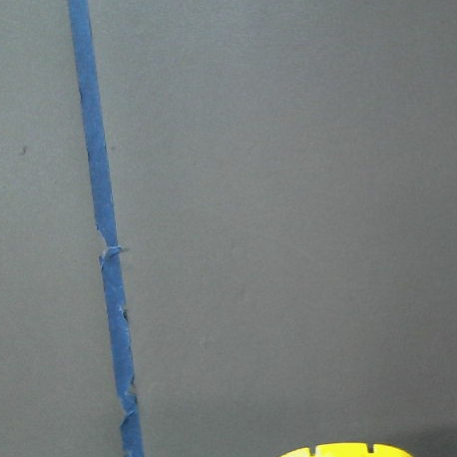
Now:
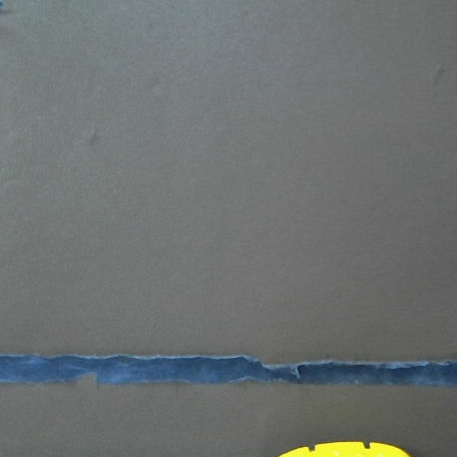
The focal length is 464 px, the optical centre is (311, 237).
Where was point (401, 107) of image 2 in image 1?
[444, 284]
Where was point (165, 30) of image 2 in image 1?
[243, 246]
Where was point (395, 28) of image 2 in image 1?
[431, 215]
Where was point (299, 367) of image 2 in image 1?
out of view
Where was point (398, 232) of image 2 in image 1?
[454, 391]
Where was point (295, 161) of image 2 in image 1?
[362, 341]
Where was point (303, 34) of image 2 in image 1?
[354, 232]
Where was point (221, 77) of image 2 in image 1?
[293, 279]
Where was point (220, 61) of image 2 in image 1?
[290, 266]
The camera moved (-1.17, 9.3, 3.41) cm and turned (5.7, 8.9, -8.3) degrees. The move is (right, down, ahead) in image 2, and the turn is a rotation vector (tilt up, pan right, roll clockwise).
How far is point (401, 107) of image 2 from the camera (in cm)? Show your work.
In image 1: (444, 284)
Lens distortion: small
Corrected for the turn = (444, 284) rotated by (-5.7, -8.9, 8.3) degrees = (359, 342)
Disparity in y = 342 - 107 = 235 px
Pixels from centre = 342 - 237 = 105 px
Depth = (focal length × move down - pixels from centre × move ahead) / disparity = (464 × 9.3 - 105 × 3.41) / 235 = (4315.2 - 358.05) / 235 = 3957.15 / 235 = 16.8 cm
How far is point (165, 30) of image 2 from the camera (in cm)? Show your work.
In image 1: (243, 246)
Lens distortion: small
Corrected for the turn = (243, 246) rotated by (-5.7, -8.9, 8.3) degrees = (163, 278)
Disparity in y = 278 - 30 = 248 px
Pixels from centre = 278 - 237 = 41 px
Depth = (focal length × move down - pixels from centre × move ahead) / disparity = (464 × 9.3 - 41 × 3.41) / 248 = (4315.2 - 139.81) / 248 = 4175.39 / 248 = 16.8 cm
